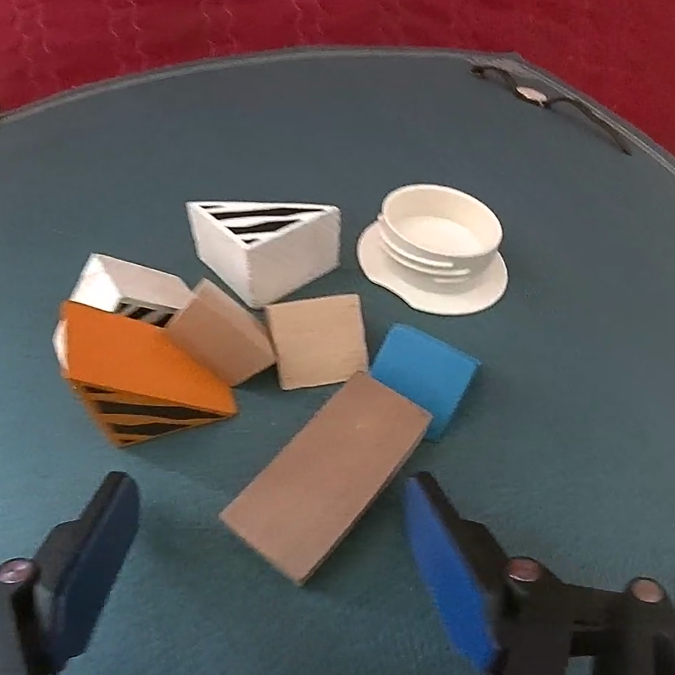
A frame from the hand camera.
Q: What width must the gripper clear to close on the brown slab at column 215, row 328? (Unit: millimetres)
A: 22 millimeters
Q: closer one? the brown slab at column 215, row 328 / the brown wooden block at column 326, row 476
[A] the brown wooden block [B] the brown slab
A: A
Q: What's the straight distance from the brown slab at column 215, row 328 over to the brown wooden block at column 326, row 476?
[A] 54 millimeters [B] 33 millimeters [C] 20 millimeters [D] 13 millimeters
A: A
Q: Give the true size of the brown slab at column 215, row 328 along its longest axis.
[A] 31 millimeters [B] 20 millimeters [C] 76 millimeters [D] 49 millimeters
A: A
